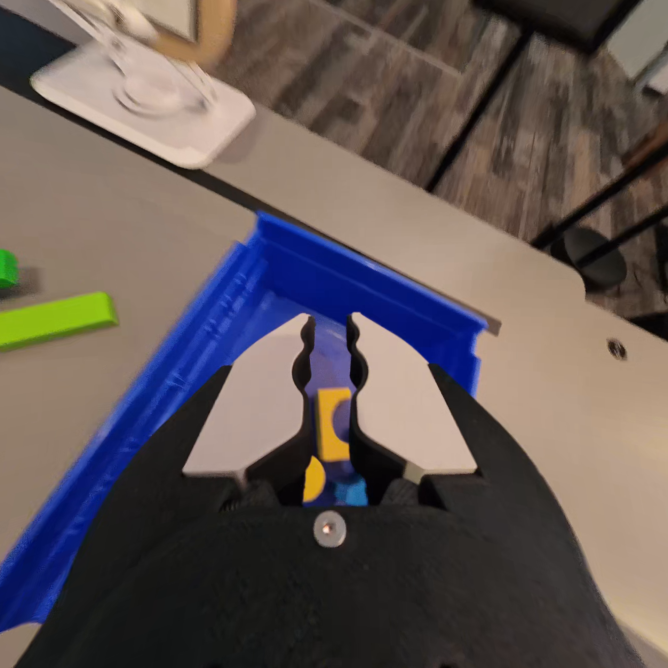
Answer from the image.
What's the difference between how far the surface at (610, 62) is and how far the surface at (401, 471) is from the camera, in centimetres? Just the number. 255.9
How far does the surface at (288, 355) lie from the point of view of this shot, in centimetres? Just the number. 10.0
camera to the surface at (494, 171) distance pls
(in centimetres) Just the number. 167.1
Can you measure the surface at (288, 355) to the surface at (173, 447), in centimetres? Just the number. 4.4
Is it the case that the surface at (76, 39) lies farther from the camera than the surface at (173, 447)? Yes.
